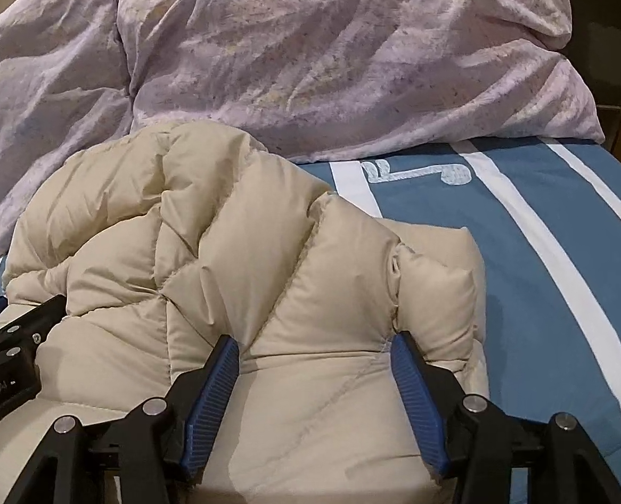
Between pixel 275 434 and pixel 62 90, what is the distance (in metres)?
0.420

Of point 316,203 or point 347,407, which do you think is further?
point 316,203

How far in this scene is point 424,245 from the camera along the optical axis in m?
0.132

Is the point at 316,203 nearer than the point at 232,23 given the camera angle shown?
Yes

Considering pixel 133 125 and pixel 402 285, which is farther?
pixel 133 125

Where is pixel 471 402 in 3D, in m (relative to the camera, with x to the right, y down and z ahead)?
(0.042, 0.039, 0.072)

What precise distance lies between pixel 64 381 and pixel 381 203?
24.4 cm

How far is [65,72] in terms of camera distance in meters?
0.259

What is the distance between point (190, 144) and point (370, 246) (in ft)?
0.282

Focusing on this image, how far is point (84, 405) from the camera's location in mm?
90

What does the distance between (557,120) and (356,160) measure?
0.255 meters

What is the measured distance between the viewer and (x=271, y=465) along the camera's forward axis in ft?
0.257

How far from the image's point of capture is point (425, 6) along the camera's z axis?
0.700ft

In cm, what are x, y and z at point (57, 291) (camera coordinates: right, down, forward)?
(-13.4, 2.0, 13.4)

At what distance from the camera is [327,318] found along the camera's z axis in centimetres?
11.3

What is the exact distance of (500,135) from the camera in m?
0.299

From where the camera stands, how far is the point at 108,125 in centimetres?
32.0

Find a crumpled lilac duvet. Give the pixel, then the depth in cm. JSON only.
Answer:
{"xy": [318, 47], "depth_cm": 25.3}
